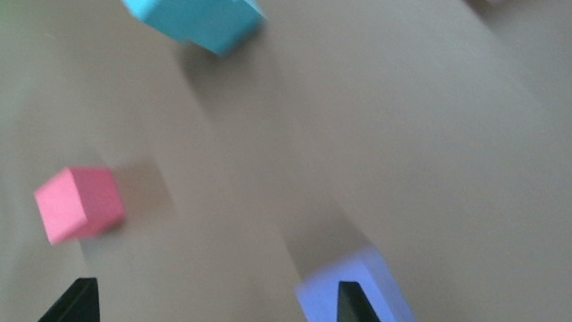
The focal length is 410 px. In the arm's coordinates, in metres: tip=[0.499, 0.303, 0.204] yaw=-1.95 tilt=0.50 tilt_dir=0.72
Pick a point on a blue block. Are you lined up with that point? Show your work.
Blue block: pixel (366, 268)
Spot straight below the gripper: (340, 231)
Offset right in the image: about 0.031 m
Offset up in the image: about -0.018 m
Image right, in the arm's axes = (cos(yaw), sin(yaw)) = (cos(-1.95), sin(-1.95)) = (-0.370, -0.929)
Image up, in the arm's axes = (-sin(yaw), cos(yaw)) = (0.929, -0.370)
Move = offset right * image right + offset up * image up = 0.031 * (-0.370, -0.929) + (-0.018) * (0.929, -0.370) = (-0.028, -0.022) m
Goal = tip + move = (0.499, 0.303) + (-0.028, -0.022) = (0.471, 0.281) m
Distance to move = sqrt((-0.028)^2 + (-0.022)^2) = 0.036 m
Lined up (within 0.02 m)? 0.036 >= 0.02, so no
